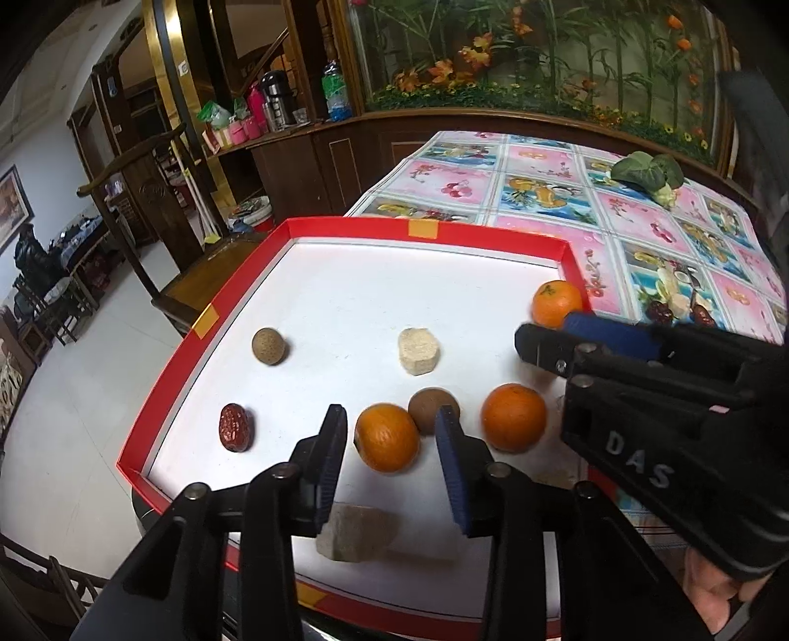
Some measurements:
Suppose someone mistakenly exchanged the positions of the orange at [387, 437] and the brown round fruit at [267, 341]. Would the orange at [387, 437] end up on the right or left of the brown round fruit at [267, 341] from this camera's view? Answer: Left.
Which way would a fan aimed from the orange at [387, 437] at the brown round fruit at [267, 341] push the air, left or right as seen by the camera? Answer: Left.
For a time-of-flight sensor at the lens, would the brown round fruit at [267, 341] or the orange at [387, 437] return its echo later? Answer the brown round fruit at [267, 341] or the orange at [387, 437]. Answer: The brown round fruit.
